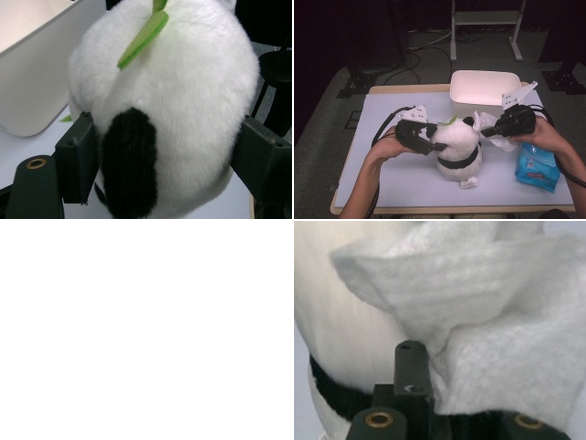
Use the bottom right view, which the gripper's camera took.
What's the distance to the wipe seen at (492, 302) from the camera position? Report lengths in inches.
3.4 in, roughly.
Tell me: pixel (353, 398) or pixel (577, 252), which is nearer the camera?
Pretty sure it's pixel (577, 252).
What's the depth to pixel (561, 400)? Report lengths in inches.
The camera is 3.1 in from pixel (561, 400).
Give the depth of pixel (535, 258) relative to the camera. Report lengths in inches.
Roughly 3.3 in from the viewpoint.
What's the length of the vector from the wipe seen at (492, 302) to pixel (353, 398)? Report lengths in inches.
Best guess: 2.5 in.
